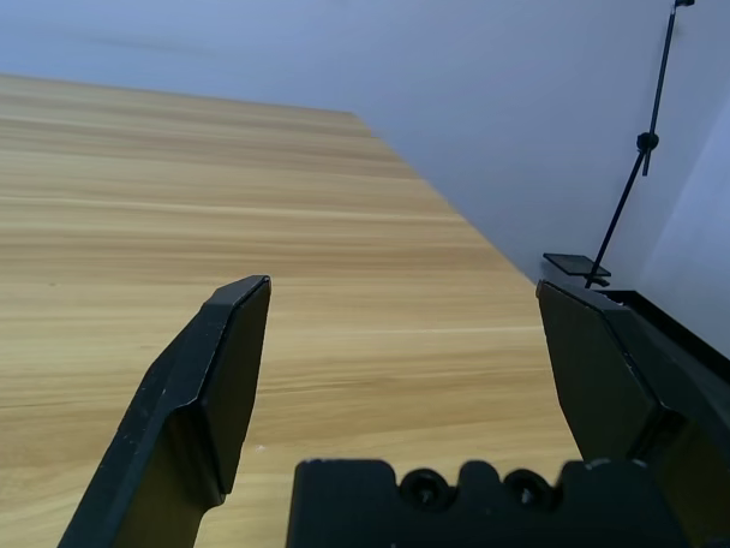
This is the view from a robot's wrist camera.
Is the surface at <184, 263> farther from the camera than the surface at <335, 542>?
Answer:
Yes.
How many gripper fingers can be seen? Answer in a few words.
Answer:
Two fingers
The surface at <76, 119> or the surface at <354, 496>, which one's closer?
Answer:
Closer: the surface at <354, 496>
What depth does the camera see the thin black stand at <640, 138> at?
Answer:
154.1 centimetres.
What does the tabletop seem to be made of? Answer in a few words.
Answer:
Wood or wood laminate
In this photo, does the surface at <321, 264> lie less than 60 centimetres from the point the shot was taken from?
Answer:
Yes.
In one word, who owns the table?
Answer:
Unknown
